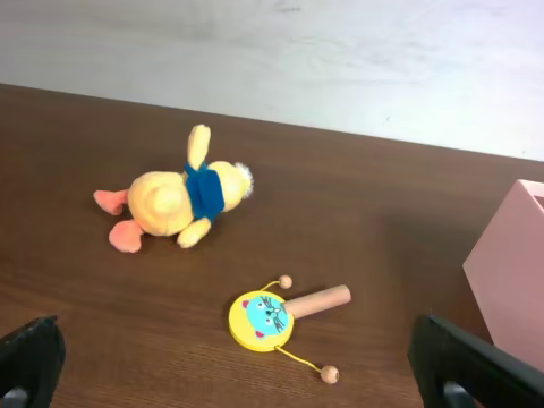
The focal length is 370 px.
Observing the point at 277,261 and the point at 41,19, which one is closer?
the point at 277,261

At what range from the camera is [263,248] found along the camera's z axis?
1.185ft

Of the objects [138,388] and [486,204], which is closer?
[138,388]

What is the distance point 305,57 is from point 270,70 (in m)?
0.056

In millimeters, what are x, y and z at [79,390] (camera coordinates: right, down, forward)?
(-123, 120, 224)

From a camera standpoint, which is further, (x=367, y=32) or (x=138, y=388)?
(x=367, y=32)

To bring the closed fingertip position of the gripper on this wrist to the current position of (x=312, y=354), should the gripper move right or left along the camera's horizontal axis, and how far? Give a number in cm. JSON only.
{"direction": "right", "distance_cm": 3.9}

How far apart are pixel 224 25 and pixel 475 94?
15.13 inches

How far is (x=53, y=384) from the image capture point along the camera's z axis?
8.7 centimetres

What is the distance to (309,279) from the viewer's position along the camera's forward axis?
1.107 ft

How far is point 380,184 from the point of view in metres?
0.495

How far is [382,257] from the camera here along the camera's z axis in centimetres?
37.6

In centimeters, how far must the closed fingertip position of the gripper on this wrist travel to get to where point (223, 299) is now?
21.5

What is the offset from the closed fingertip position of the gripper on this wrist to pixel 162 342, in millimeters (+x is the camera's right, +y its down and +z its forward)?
(-70, 67, 167)

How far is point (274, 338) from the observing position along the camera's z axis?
10.67 inches

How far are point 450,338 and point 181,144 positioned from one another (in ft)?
1.569

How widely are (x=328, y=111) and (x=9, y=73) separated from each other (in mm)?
558

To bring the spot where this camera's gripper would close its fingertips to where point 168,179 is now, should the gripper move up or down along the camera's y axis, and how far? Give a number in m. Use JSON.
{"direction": "up", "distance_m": 0.056}

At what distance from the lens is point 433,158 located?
582mm

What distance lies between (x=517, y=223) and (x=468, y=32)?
337 millimetres

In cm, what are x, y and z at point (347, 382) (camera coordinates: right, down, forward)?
(5.2, 12.5, 26.1)

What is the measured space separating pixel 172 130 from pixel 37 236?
269mm

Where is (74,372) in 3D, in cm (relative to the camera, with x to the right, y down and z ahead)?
(-13.2, 11.2, 23.3)

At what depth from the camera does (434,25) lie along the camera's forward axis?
520mm

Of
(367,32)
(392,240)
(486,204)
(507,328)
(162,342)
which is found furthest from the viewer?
(367,32)

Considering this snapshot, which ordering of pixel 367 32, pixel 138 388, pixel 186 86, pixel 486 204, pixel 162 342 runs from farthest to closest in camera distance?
1. pixel 186 86
2. pixel 367 32
3. pixel 486 204
4. pixel 162 342
5. pixel 138 388

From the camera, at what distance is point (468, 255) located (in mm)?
379
